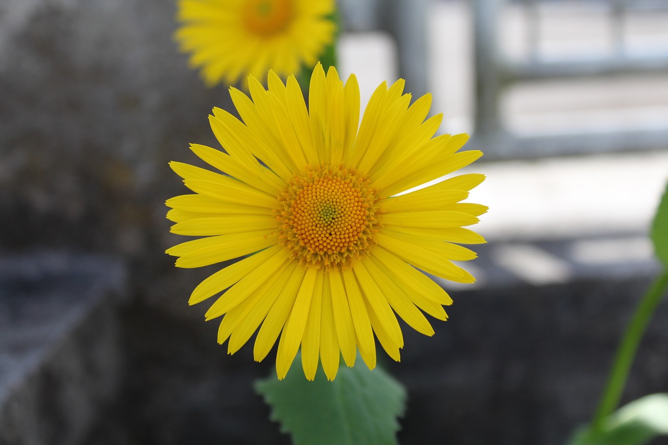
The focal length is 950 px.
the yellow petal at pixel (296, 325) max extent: 0.021 m
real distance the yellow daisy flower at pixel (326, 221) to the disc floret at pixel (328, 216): 0.001 m
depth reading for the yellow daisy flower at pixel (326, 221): 0.184 m
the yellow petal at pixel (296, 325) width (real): 0.004 m
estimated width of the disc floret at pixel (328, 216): 0.020 m
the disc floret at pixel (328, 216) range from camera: 0.184 m
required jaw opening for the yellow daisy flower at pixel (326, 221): 0.060 m
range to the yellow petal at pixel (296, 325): 0.174 m
